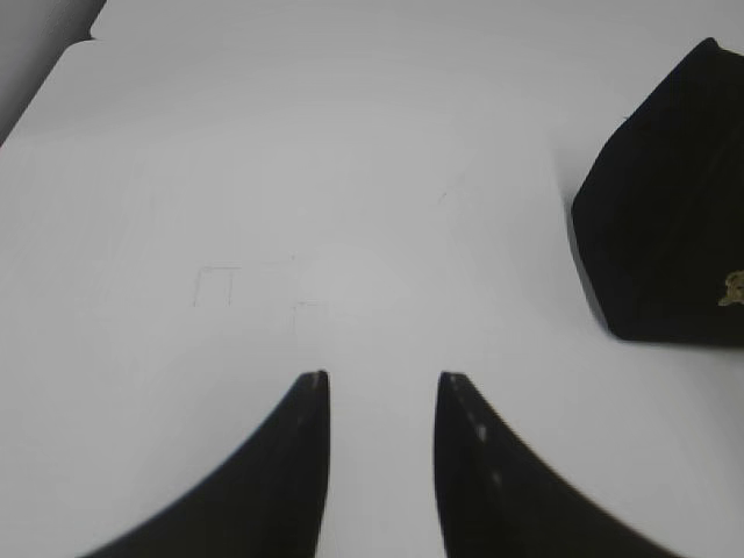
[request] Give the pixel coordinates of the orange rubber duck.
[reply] I don't see the orange rubber duck anywhere in the frame.
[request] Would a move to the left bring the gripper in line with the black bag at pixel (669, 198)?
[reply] no
